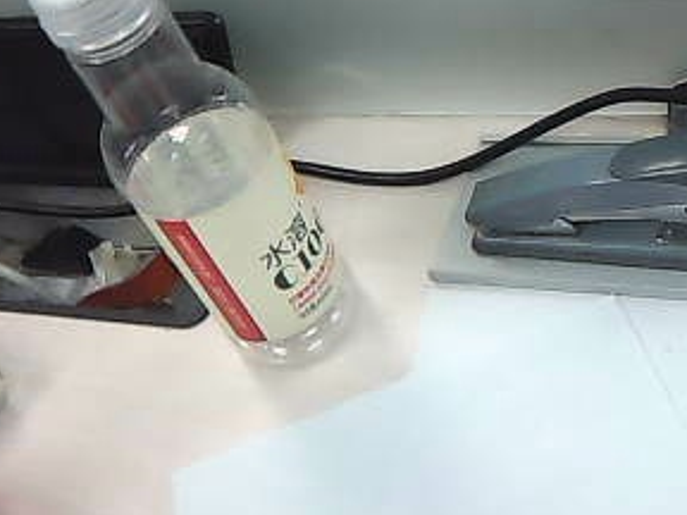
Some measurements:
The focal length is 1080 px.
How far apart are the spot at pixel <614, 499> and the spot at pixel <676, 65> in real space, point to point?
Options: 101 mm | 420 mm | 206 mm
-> 206 mm
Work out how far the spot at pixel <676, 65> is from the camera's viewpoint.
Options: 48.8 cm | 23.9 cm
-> 48.8 cm
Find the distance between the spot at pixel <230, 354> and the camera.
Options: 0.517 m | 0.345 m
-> 0.517 m
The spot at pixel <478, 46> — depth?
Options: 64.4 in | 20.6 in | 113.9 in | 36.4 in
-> 20.6 in
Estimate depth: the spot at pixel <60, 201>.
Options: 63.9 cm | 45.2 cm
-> 63.9 cm
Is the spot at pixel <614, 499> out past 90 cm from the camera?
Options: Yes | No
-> No
